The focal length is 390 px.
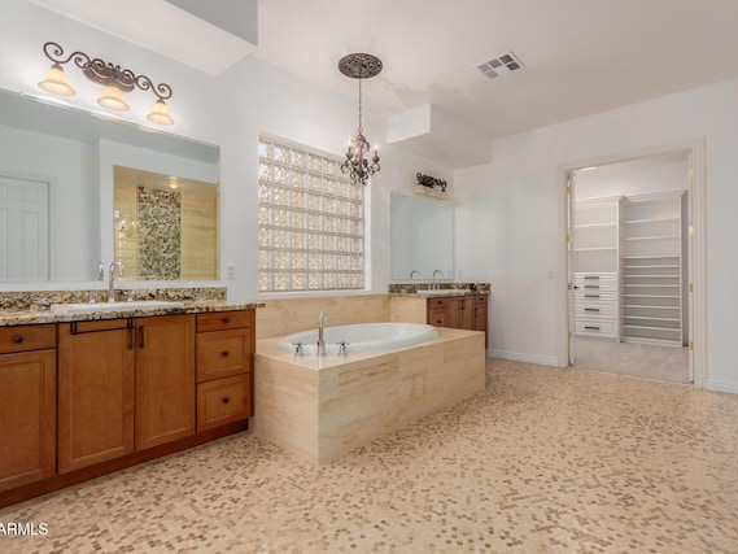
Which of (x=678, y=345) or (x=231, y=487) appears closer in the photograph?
(x=231, y=487)

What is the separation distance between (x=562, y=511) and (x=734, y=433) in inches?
69.3

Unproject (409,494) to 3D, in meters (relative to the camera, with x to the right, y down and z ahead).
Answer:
(0.19, 1.01, 1.80)

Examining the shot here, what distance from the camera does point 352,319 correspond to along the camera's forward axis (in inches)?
154

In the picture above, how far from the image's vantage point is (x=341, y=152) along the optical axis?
152 inches

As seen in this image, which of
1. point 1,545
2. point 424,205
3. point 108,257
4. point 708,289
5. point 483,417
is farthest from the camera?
point 424,205

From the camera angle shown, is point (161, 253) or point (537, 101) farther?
point (537, 101)

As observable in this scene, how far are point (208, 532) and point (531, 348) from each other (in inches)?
160

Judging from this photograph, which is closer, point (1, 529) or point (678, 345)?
point (1, 529)

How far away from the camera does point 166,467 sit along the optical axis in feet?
6.90

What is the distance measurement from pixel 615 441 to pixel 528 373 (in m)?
1.76

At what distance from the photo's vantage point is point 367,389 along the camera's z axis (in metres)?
2.42

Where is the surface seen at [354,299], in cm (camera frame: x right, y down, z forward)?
(-14, 23, 397)

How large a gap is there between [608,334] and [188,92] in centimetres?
648

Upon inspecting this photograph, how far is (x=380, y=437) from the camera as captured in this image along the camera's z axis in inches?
97.9

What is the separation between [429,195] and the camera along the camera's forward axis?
4.90m

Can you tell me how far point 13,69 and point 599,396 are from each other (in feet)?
15.1

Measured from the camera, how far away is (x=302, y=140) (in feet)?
11.6

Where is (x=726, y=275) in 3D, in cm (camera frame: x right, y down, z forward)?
(322, -1, 347)

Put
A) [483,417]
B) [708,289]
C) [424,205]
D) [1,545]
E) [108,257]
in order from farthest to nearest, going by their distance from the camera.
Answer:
[424,205] > [708,289] > [483,417] > [108,257] > [1,545]

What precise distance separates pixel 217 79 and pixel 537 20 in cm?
233

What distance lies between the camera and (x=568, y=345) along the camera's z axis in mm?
4449

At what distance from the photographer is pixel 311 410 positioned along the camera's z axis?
216 centimetres
